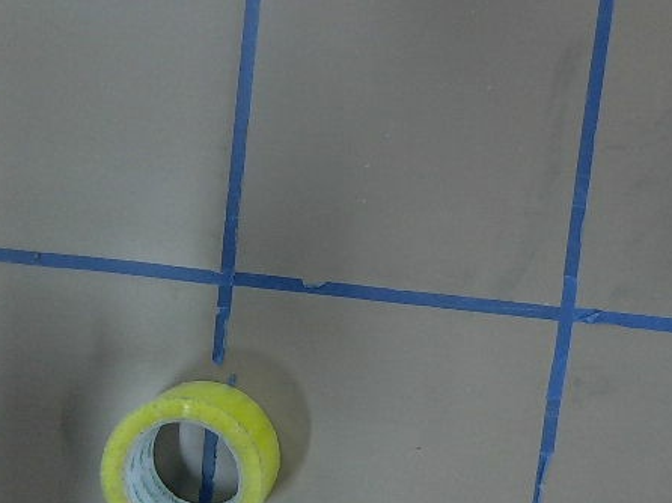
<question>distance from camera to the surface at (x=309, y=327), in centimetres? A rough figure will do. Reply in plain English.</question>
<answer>The range from the camera to the surface at (x=309, y=327) is 50 centimetres.</answer>
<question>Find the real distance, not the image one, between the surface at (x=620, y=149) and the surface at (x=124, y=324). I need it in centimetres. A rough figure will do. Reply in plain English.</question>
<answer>distance from the surface at (x=620, y=149) to the surface at (x=124, y=324) is roughly 37 centimetres</answer>
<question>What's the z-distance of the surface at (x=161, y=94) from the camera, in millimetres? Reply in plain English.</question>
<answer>The depth of the surface at (x=161, y=94) is 508 millimetres.</answer>
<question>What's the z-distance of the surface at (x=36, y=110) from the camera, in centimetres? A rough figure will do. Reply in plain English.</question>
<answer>The surface at (x=36, y=110) appears at a camera distance of 52 centimetres.</answer>
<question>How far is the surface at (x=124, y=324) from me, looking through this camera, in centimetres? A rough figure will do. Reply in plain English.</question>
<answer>In camera coordinates, the surface at (x=124, y=324) has a depth of 52 centimetres.</answer>
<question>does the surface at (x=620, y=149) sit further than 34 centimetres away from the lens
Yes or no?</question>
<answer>yes</answer>
